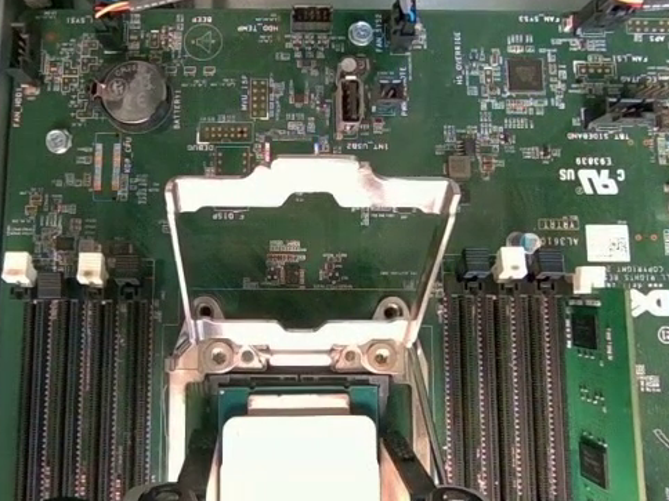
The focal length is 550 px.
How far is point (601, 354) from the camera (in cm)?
13.9
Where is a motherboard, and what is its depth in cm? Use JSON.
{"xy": [563, 337], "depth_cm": 15.6}
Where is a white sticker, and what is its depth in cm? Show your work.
Location: (606, 238)
Opposite edges: (586, 243), (629, 243)
Apparent span = 629 − 586 = 43 px
Actual span ≈ 1.3 cm
Distance = focal length × actual span / apparent span = 550 × 1.3 / 43 = 16.6 cm
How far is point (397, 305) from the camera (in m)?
0.16
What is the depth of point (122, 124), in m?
0.17
